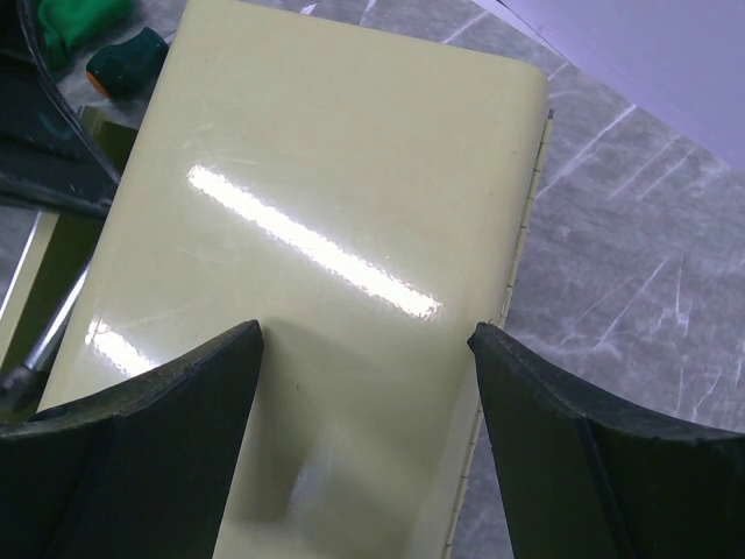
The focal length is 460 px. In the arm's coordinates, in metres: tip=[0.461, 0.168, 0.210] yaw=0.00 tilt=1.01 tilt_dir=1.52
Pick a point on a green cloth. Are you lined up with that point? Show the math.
Green cloth: at (71, 22)
Where the gripper would land, going straight down: (365, 333)
Gap right in the image ≈ -0.213 m
Gap up in the image ≈ 0.231 m
Image right, in the arm's axes = (cos(yaw), sin(yaw)) = (cos(0.00), sin(0.00)) = (1.000, 0.000)
Image up, in the arm's axes = (-sin(yaw), cos(yaw)) = (0.000, 1.000)
Move = gap right * image right + gap up * image up = -0.213 * (1.000, 0.000) + 0.231 * (0.000, 1.000) = (-0.213, 0.231) m
New position = tip + move = (0.461, 0.168) + (-0.213, 0.231) = (0.248, 0.399) m
Length of the move = sqrt((-0.213)^2 + 0.231^2) = 0.314 m
Lined up (within 0.02 m)? 0.314 >= 0.02, so no
